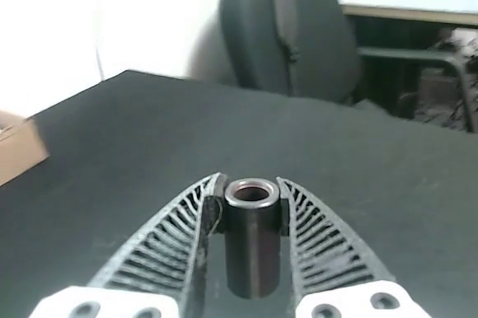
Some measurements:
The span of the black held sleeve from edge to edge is 0.02 meters.
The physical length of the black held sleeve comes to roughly 0.04 meters.
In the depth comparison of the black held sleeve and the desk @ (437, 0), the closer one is the black held sleeve.
